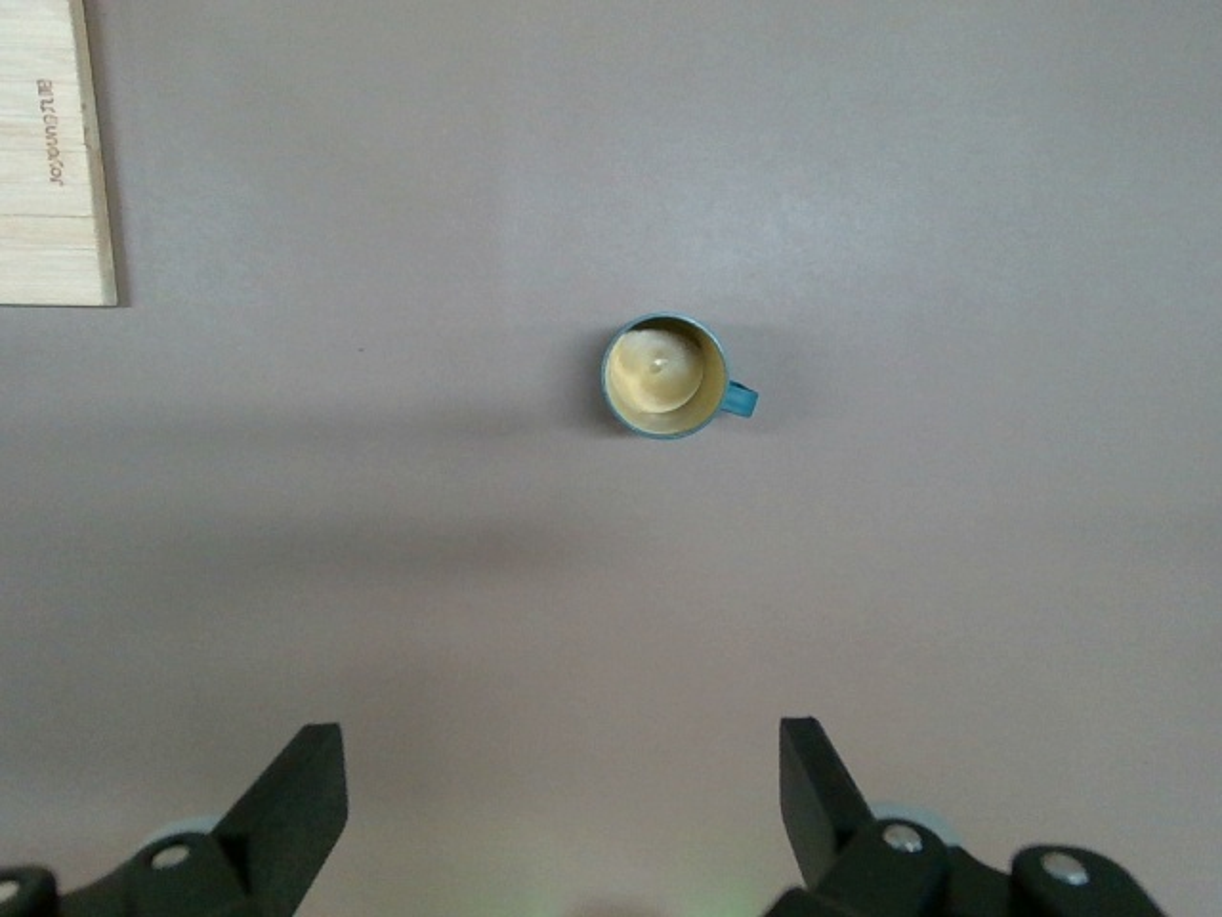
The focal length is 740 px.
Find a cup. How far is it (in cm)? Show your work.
Location: (669, 383)
Opposite edges: (604, 395), (723, 357)
Apparent size = sqrt((723 - 604)**2 + (395 - 357)**2) = 125 px
Real size ~ 9.5 cm
Depth = focal length * real size / apparent size = 740 * 9.5 / 125 = 56.2 cm
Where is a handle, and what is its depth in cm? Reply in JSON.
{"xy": [739, 400], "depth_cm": 55.2}
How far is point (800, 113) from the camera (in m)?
0.541
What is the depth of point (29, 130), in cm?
52.6
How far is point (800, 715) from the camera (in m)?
0.637
